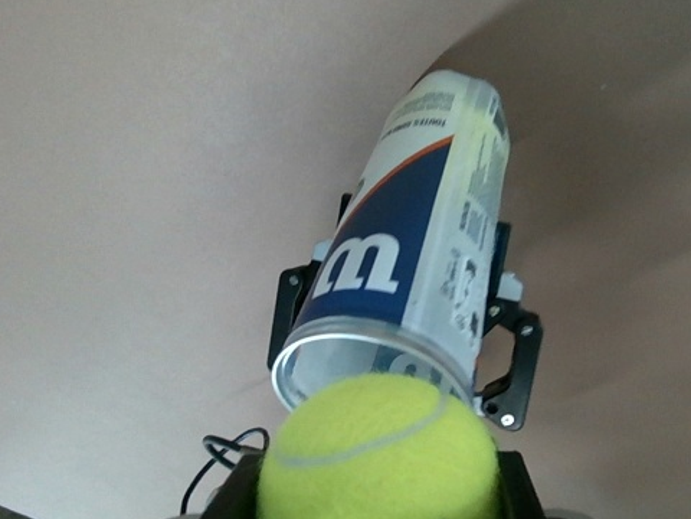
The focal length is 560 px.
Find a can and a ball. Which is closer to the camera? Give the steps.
Can: at (400, 289), depth ≈ 20.5 cm
Ball: at (380, 492), depth ≈ 12.4 cm
Comparison: 12.4 < 20.5
Closer to the camera: ball
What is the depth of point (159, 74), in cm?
37.1
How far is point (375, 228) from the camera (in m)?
0.228
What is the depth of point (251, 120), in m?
0.384
